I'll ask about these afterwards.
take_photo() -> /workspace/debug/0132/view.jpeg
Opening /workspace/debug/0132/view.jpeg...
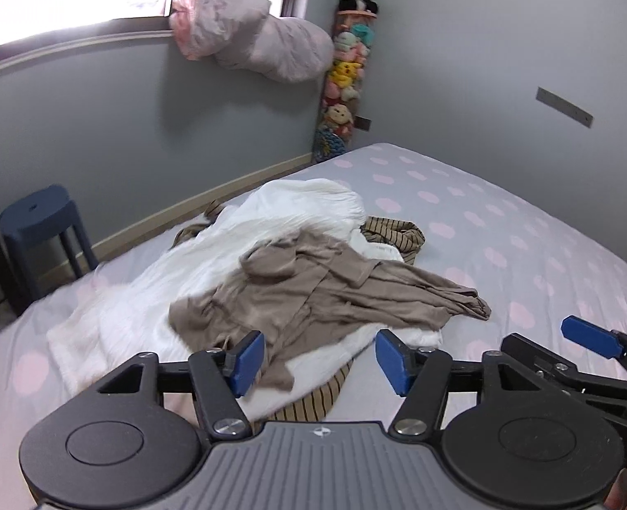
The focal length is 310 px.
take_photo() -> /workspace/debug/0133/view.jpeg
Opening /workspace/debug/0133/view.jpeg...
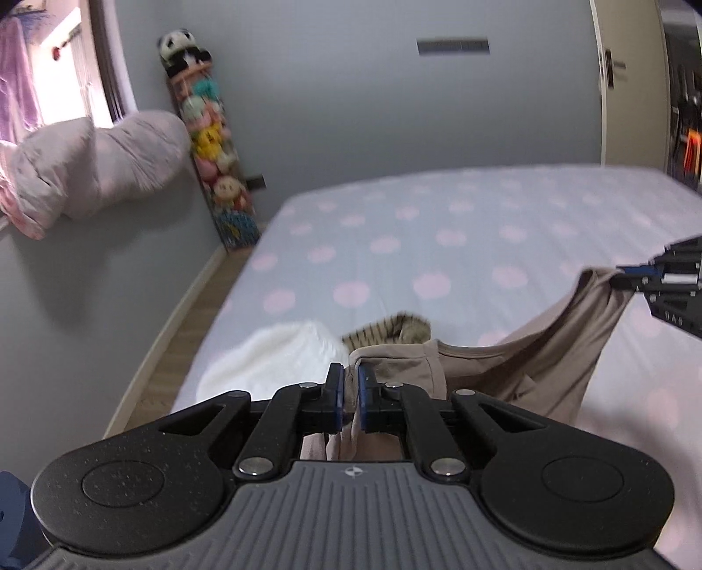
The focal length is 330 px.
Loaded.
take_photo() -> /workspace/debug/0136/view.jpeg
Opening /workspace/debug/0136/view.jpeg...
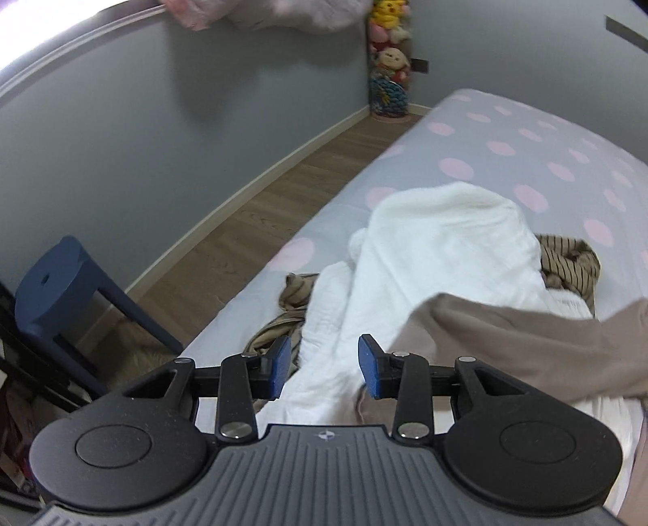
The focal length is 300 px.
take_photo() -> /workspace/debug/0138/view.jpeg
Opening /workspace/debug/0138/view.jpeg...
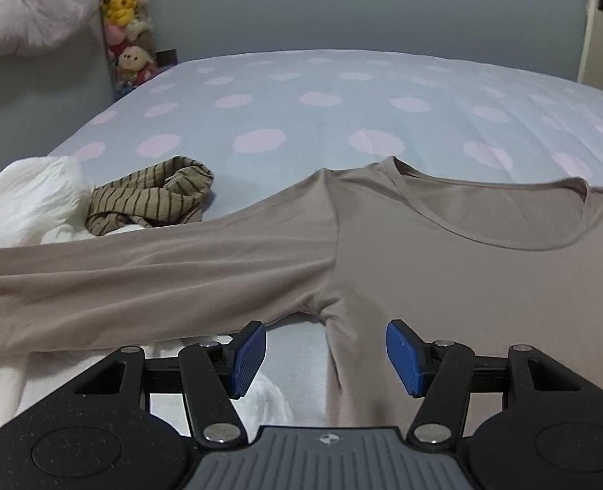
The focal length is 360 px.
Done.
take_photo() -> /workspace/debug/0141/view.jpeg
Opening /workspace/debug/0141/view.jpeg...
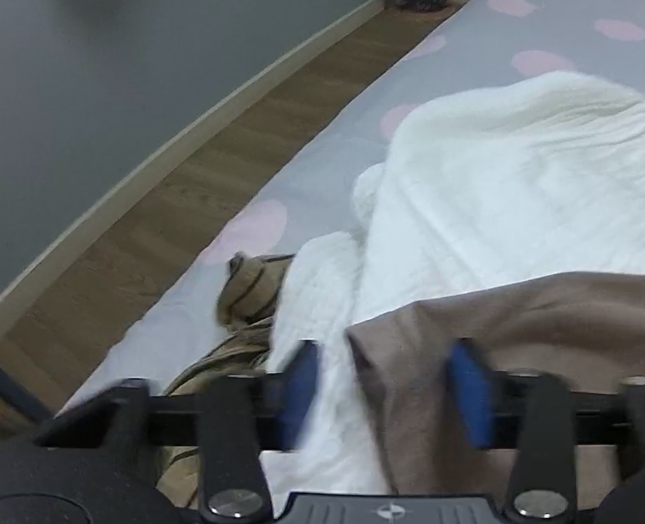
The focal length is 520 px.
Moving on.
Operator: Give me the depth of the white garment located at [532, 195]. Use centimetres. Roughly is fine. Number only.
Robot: 22
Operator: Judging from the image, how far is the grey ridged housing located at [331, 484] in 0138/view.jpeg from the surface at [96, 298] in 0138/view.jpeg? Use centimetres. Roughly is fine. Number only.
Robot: 20
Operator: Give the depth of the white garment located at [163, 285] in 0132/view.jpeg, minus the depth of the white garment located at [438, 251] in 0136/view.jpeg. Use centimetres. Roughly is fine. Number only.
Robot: 6
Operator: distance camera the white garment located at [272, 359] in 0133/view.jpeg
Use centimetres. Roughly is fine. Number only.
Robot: 42
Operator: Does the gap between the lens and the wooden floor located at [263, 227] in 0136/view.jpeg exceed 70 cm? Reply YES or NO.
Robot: YES
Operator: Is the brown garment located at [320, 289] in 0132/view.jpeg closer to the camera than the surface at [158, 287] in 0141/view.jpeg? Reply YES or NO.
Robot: YES
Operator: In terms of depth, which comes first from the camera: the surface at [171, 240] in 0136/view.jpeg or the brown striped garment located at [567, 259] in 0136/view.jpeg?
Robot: brown striped garment located at [567, 259] in 0136/view.jpeg
